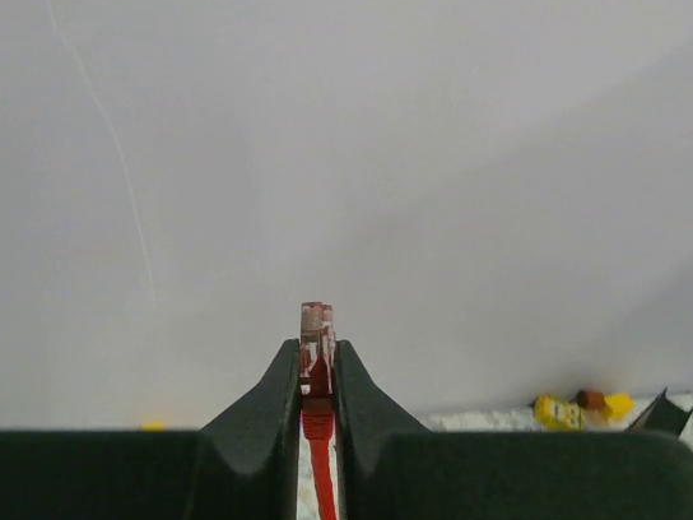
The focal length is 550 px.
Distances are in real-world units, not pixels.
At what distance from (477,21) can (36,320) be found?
465mm

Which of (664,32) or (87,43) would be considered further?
(664,32)

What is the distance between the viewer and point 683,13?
467 millimetres

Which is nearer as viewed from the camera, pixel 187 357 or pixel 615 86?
pixel 615 86

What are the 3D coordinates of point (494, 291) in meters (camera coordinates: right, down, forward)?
(0.173, 0.037, 0.645)

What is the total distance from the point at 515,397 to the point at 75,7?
74.1cm

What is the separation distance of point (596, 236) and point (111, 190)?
1.677 feet

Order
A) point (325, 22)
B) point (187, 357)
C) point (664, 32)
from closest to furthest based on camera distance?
point (325, 22) < point (664, 32) < point (187, 357)

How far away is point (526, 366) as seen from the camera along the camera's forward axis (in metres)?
0.779

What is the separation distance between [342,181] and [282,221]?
0.065 metres

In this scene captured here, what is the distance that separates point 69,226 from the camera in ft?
1.462

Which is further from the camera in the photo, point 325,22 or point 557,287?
point 557,287

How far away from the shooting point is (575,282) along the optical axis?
2.222 feet

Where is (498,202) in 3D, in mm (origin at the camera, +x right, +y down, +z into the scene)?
(151, -57, 553)

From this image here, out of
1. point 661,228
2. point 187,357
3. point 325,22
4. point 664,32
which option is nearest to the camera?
point 325,22

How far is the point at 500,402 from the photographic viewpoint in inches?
32.51

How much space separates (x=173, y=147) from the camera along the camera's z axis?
1.392 ft

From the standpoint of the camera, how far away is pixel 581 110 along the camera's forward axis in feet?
1.652

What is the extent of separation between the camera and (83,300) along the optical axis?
1.643 feet

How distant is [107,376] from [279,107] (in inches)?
13.92

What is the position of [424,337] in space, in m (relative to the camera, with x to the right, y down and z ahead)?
(0.095, 0.095, 0.671)

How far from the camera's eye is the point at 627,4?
0.446 meters

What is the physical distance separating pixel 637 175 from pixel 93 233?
53.6 centimetres
